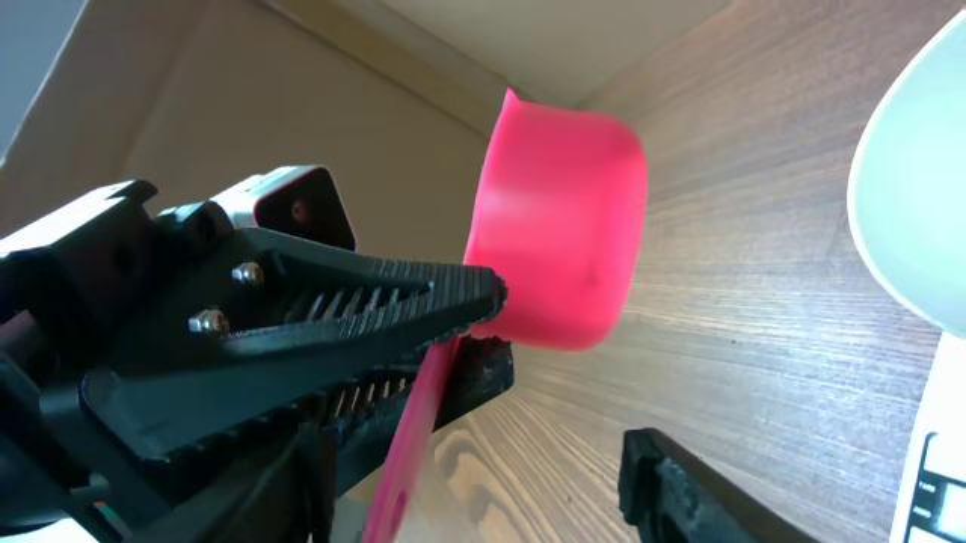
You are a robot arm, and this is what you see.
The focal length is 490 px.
Quick one: in the image, is the bowl at (921, 196) right of the pink scoop at (566, 211) or left of it?
Answer:
Right.
To end up at the pink scoop at (566, 211), does the bowl at (921, 196) have to move farther from the camera or closer to it?
Answer:
Closer.
